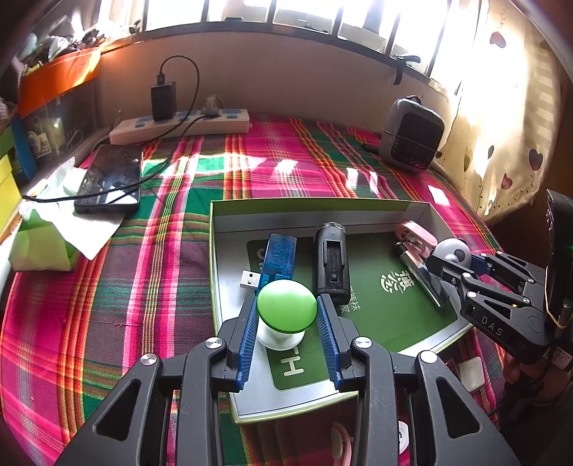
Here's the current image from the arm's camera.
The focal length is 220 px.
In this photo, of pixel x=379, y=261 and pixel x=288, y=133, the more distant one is pixel x=288, y=133.
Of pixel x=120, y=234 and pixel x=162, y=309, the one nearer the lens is pixel x=162, y=309.
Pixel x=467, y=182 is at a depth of 45 centimetres.
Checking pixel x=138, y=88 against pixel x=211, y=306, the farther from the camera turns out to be pixel x=138, y=88.
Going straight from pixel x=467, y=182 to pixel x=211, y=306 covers 68 centimetres.
